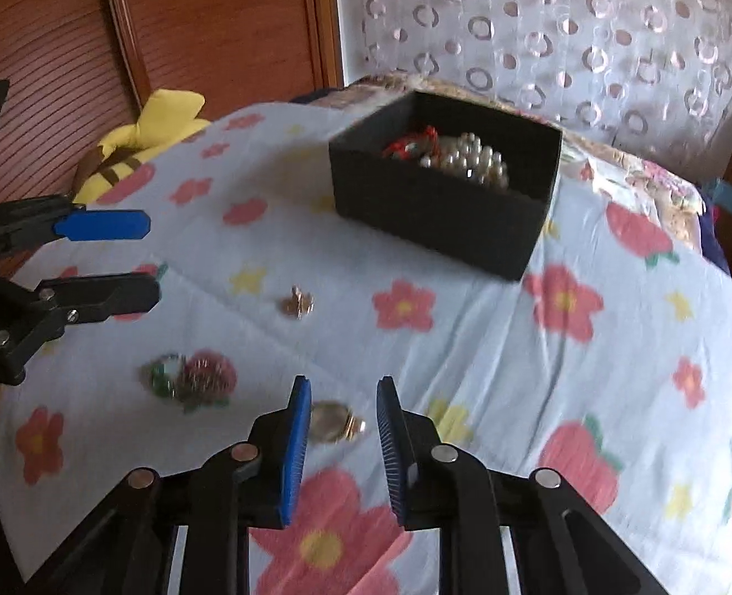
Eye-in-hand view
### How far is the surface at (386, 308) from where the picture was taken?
18.0 centimetres

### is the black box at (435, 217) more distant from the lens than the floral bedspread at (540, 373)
Yes

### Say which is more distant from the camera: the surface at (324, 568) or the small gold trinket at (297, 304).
The small gold trinket at (297, 304)

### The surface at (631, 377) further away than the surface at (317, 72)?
No

